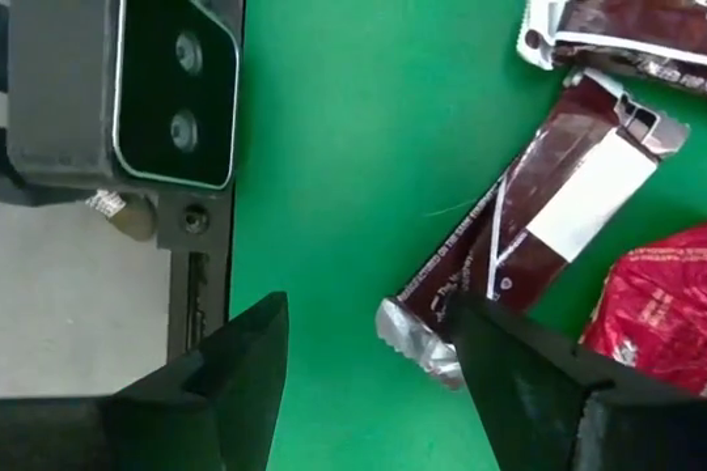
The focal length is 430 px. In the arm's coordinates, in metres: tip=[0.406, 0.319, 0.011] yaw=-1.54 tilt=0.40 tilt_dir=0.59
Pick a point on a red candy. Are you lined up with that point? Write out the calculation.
Red candy: at (685, 308)
Where the gripper would land: (380, 306)
Error right in the image ≈ 0.068 m
Error up in the image ≈ 0.003 m
Image right, in the arm's axes = (cos(yaw), sin(yaw)) = (cos(-1.54), sin(-1.54)) = (0.031, -1.000)
Image up, in the arm's axes = (-sin(yaw), cos(yaw)) = (1.000, 0.031)
Move = error right × image right + error up × image up = 0.068 × (0.031, -1.000) + 0.003 × (1.000, 0.031) = (0.005, -0.068) m
Goal = tip + move = (0.406, 0.319) + (0.005, -0.068) = (0.411, 0.251) m
Distance to move = √(0.005² + (-0.068)²) = 0.068 m
Lined up (within 0.02 m)? 0.068 ≥ 0.02, so no
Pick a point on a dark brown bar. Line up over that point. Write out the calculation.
Dark brown bar: at (528, 228)
Where the gripper would land: (380, 306)
Error right in the image ≈ 0.036 m
Error up in the image ≈ 0.021 m
Image right, in the arm's axes = (cos(yaw), sin(yaw)) = (cos(-1.54), sin(-1.54)) = (0.031, -1.000)
Image up, in the arm's axes = (-sin(yaw), cos(yaw)) = (1.000, 0.031)
Move = error right × image right + error up × image up = 0.036 × (0.031, -1.000) + 0.021 × (1.000, 0.031) = (0.022, -0.035) m
Goal = tip + move = (0.406, 0.319) + (0.022, -0.035) = (0.428, 0.284) m
Distance to move = √(0.022² + (-0.035)²) = 0.041 m
Lined up already (within 0.02 m)? 0.041 ≥ 0.02, so no
